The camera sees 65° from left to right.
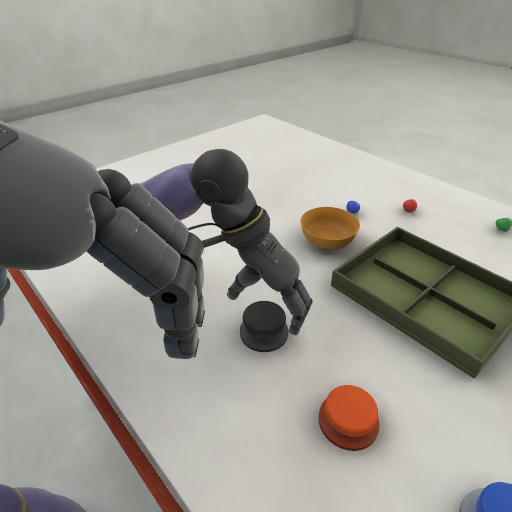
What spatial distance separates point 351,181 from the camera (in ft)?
3.326

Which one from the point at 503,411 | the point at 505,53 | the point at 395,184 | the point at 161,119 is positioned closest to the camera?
the point at 503,411

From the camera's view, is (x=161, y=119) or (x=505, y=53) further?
(x=505, y=53)

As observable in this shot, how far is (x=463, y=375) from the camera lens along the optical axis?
0.568 metres

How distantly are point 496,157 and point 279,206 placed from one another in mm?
2667

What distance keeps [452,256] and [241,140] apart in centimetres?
72.4

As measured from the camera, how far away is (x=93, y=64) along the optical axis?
151.35 inches

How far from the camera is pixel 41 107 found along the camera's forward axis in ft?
11.835

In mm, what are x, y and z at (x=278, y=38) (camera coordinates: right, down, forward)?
(291, -2809, 5191)

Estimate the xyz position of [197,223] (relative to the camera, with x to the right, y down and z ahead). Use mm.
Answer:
(-127, -70, 870)

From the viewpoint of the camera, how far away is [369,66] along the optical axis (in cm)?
490.0

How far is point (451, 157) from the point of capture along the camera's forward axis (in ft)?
9.536

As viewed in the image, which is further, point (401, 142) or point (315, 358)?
point (401, 142)

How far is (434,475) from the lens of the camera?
464mm

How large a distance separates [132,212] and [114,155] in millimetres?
3055

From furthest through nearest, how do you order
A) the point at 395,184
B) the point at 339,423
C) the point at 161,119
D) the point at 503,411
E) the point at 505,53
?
the point at 505,53, the point at 161,119, the point at 395,184, the point at 503,411, the point at 339,423

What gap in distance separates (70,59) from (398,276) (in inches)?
157.95

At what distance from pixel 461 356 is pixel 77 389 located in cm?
131.8

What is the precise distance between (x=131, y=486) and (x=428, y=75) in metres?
4.945

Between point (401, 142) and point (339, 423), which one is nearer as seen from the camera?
point (339, 423)

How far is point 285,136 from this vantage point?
4.071 ft

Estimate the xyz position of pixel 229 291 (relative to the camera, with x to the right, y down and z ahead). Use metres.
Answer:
(-0.039, 0.052, 0.584)

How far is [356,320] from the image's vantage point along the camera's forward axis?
65.0 cm
